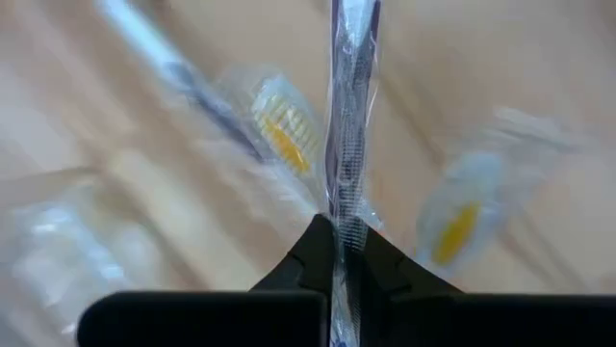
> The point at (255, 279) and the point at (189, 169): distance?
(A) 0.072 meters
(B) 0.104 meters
(A)
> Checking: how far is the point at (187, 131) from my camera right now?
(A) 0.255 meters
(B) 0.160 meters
(B)
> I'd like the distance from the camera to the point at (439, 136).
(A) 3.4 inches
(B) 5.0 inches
(B)
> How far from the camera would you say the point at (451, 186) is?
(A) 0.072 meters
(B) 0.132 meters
(B)
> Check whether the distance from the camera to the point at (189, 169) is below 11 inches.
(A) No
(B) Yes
(B)
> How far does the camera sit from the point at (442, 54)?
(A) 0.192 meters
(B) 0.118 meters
(B)
